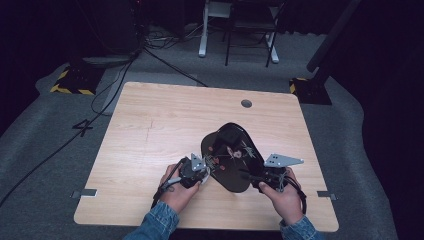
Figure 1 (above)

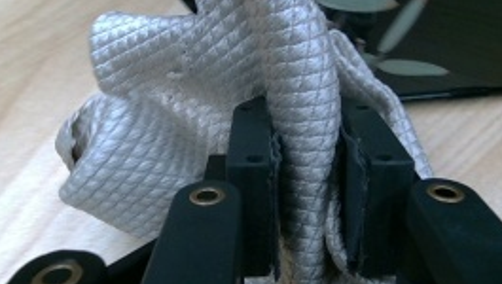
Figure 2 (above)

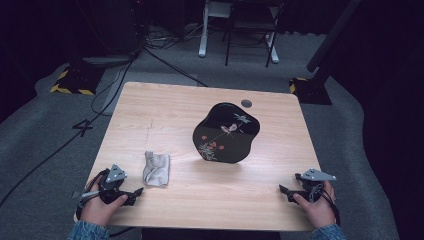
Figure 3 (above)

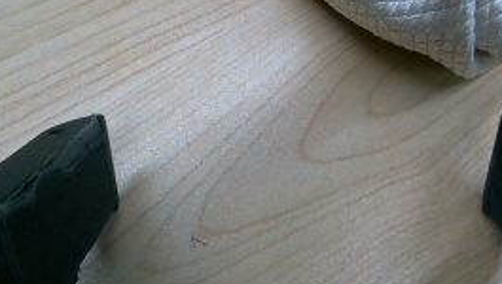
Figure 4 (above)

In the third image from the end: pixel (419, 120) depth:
124 millimetres
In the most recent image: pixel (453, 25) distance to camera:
88 millimetres
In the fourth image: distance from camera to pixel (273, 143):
102 millimetres
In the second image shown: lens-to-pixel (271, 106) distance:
81 millimetres
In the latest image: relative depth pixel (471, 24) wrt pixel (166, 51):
-27 millimetres
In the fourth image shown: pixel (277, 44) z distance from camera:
113 millimetres
